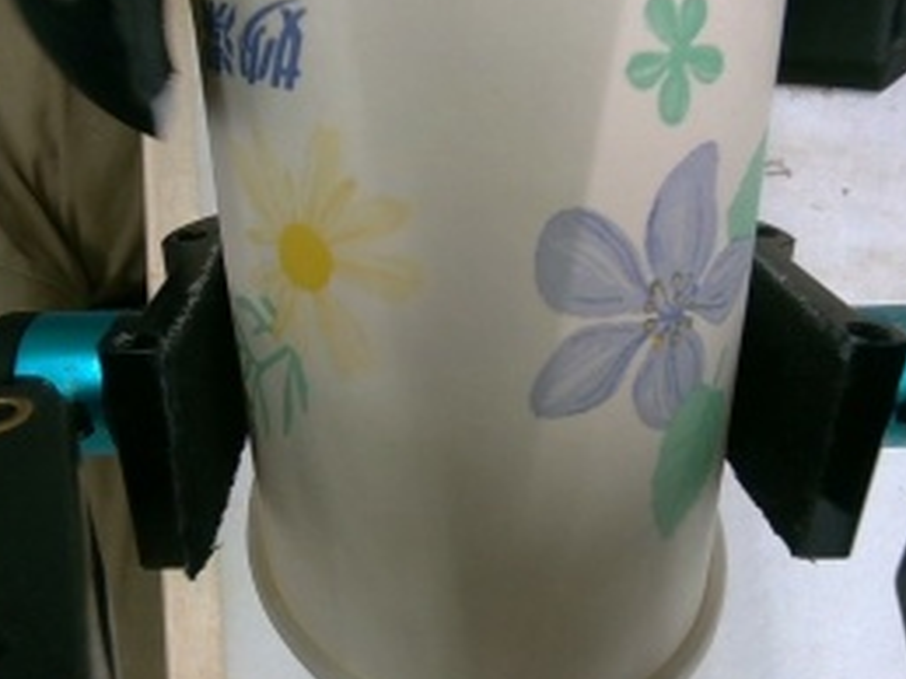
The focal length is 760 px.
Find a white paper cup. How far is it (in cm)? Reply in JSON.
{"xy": [487, 50], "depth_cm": 6.3}
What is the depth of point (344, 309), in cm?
7.4
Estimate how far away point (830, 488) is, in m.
0.083
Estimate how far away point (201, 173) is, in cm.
21.0
